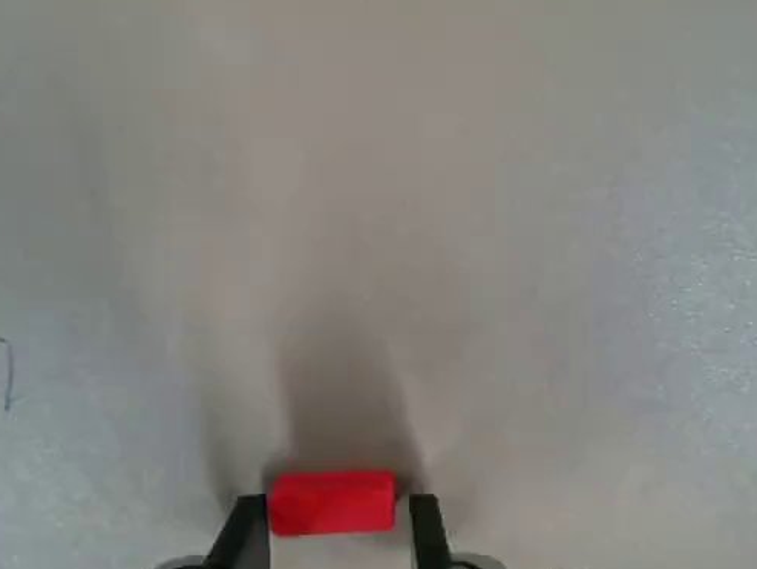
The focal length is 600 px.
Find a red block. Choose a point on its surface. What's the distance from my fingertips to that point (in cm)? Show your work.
Where the fingertips would meet: pixel (341, 520), depth ≈ 15.6 cm
Red block: pixel (339, 502), depth ≈ 14.9 cm
Ahead = object depth - fingertip depth = 14.9 - 15.6 = -0.7 cm
Right of the fingertips ≈ 0.0 cm
Down from the fingertips ≈ -0.7 cm
Straight-line distance = √(ahead² + right² + down²) = √((-0.7)² + 0.0² + (-0.7)²) = 1.0 cm
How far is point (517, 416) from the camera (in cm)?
15.4
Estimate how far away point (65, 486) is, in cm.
16.3
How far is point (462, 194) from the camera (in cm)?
14.4
